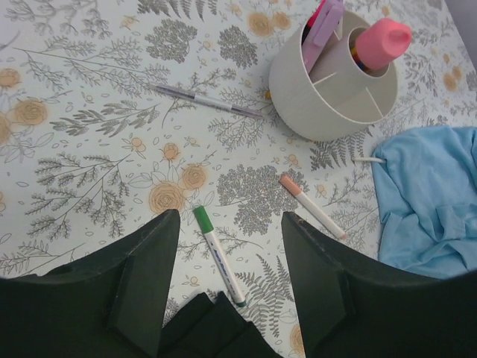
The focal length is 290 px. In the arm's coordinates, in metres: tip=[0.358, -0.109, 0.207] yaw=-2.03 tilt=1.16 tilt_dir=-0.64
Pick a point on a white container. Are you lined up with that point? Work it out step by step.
White container: pixel (329, 107)
Going straight down, the gripper lands at: (164, 237)
Offset right in the image ≈ 0.149 m
Offset up in the image ≈ 0.135 m
Image right, in the arm's axes = (cos(yaw), sin(yaw)) = (cos(-2.03), sin(-2.03)) = (-0.443, -0.896)
Image up, in the arm's axes = (-sin(yaw), cos(yaw)) = (0.896, -0.443)
Move = offset right × image right + offset up × image up = 0.149 × (-0.443, -0.896) + 0.135 × (0.896, -0.443) = (0.055, -0.193) m
New position = tip + move = (0.358, -0.109) + (0.055, -0.193) = (0.413, -0.302) m
Distance to move = √(0.055² + (-0.193)²) = 0.201 m
Lined up (within 0.02 m)? 0.201 ≥ 0.02, so no
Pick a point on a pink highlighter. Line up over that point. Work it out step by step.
Pink highlighter: pixel (384, 41)
Going straight down, the gripper lands at: (164, 237)
Offset right in the image ≈ 0.170 m
Offset up in the image ≈ 0.181 m
Image right, in the arm's axes = (cos(yaw), sin(yaw)) = (cos(-2.03), sin(-2.03)) = (-0.443, -0.896)
Image up, in the arm's axes = (-sin(yaw), cos(yaw)) = (0.896, -0.443)
Move = offset right × image right + offset up × image up = 0.170 × (-0.443, -0.896) + 0.181 × (0.896, -0.443) = (0.087, -0.233) m
New position = tip + move = (0.358, -0.109) + (0.087, -0.233) = (0.445, -0.342) m
Distance to move = √(0.087² + (-0.233)²) = 0.249 m
Lined up before the move (within 0.02 m)? 0.249 ≥ 0.02, so no
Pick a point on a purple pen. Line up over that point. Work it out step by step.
Purple pen: pixel (330, 15)
Going straight down, the gripper lands at: (164, 237)
Offset right in the image ≈ 0.133 m
Offset up in the image ≈ 0.223 m
Image right, in the arm's axes = (cos(yaw), sin(yaw)) = (cos(-2.03), sin(-2.03)) = (-0.443, -0.896)
Image up, in the arm's axes = (-sin(yaw), cos(yaw)) = (0.896, -0.443)
Move = offset right × image right + offset up × image up = 0.133 × (-0.443, -0.896) + 0.223 × (0.896, -0.443) = (0.141, -0.218) m
New position = tip + move = (0.358, -0.109) + (0.141, -0.218) = (0.499, -0.327) m
Distance to move = √(0.141² + (-0.218)²) = 0.260 m
Lined up before the move (within 0.02 m)? 0.260 ≥ 0.02, so no
